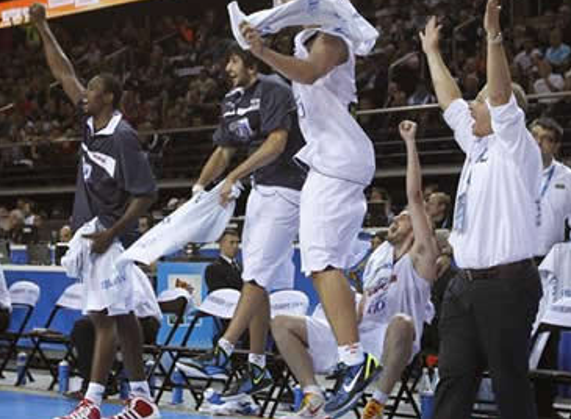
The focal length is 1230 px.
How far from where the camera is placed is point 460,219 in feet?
18.7

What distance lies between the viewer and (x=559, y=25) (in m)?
17.1

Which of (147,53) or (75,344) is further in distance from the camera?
(147,53)

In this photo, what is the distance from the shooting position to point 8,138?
82.5 feet

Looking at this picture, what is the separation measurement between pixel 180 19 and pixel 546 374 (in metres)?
20.2

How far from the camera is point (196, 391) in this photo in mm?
9016

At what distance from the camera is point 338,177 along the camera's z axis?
6.91m

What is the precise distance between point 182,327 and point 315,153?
14.6 ft

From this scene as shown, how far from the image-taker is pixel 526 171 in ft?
18.3

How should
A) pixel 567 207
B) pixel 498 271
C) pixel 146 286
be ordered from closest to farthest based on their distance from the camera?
1. pixel 498 271
2. pixel 567 207
3. pixel 146 286

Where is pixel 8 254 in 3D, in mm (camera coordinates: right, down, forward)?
(-3296, 532, 14522)

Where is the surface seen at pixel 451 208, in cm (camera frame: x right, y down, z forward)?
(196, -1, 1462)

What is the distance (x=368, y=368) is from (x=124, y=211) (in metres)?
1.96

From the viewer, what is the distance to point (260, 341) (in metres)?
7.75

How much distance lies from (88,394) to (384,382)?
5.96 ft

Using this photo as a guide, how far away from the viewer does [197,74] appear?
75.8 feet

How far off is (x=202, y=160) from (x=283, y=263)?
11976 millimetres

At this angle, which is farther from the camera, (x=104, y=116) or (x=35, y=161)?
(x=35, y=161)

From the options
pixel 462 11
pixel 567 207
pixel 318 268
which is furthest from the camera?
pixel 462 11

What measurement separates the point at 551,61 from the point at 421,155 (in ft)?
6.99

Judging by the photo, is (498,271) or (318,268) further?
(318,268)

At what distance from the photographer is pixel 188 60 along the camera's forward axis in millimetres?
23984

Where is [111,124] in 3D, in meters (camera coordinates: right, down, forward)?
(-1.11, -0.54, 7.79)
